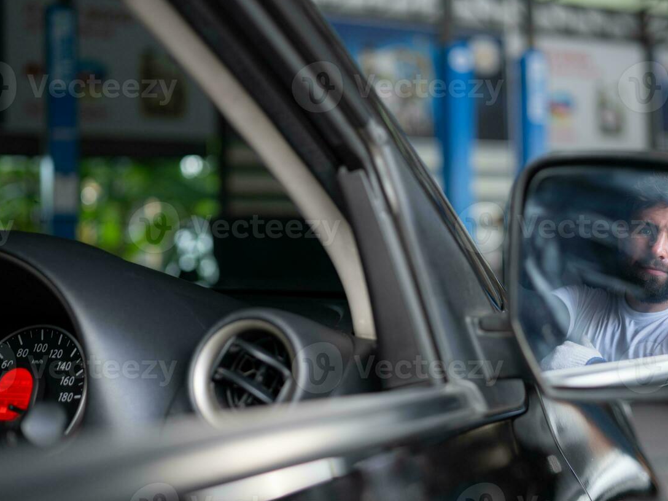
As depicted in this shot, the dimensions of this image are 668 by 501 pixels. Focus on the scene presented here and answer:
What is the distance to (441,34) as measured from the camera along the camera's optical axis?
6865 mm

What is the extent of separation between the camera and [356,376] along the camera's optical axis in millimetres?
928

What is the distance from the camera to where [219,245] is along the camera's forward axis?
2.13 m

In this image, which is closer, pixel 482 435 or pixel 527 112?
pixel 482 435

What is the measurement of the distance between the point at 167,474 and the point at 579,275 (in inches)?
21.4

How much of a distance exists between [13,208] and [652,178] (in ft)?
8.41

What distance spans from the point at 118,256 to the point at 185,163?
7347 millimetres

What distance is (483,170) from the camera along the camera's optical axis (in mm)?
11856

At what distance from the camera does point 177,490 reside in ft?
2.02

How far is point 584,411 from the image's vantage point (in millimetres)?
1253

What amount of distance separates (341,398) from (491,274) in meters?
0.47

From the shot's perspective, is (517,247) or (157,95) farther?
(157,95)

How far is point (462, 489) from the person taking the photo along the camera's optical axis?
34.9 inches

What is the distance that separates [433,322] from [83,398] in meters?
0.40

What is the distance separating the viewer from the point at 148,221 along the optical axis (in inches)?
73.5

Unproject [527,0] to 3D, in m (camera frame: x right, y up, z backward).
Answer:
(1.69, 2.18, -6.82)

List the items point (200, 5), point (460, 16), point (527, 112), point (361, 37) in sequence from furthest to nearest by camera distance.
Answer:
1. point (460, 16)
2. point (361, 37)
3. point (527, 112)
4. point (200, 5)

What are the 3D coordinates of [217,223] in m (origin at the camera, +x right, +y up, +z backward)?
(-0.28, 0.07, -1.93)

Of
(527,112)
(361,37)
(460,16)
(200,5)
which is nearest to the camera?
(200,5)

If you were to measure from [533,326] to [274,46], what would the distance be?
432 millimetres

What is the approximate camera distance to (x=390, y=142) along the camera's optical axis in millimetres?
936

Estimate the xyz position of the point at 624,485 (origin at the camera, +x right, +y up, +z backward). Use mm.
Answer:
(459, -371, -1234)

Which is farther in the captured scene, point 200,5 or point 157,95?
point 157,95
